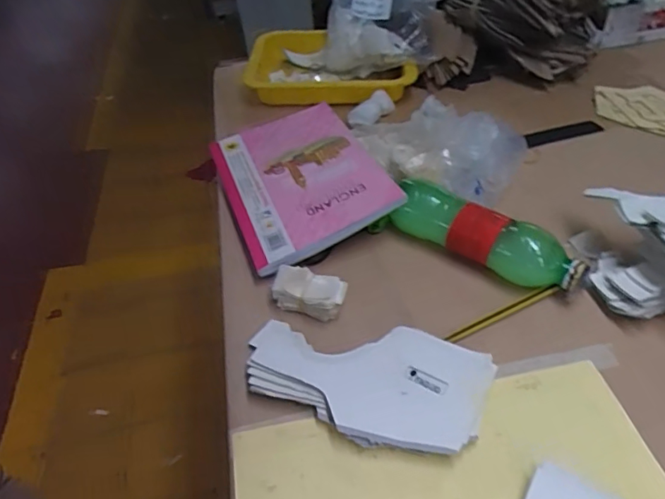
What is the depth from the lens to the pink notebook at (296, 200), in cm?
61.4
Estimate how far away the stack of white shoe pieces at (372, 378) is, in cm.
44.3
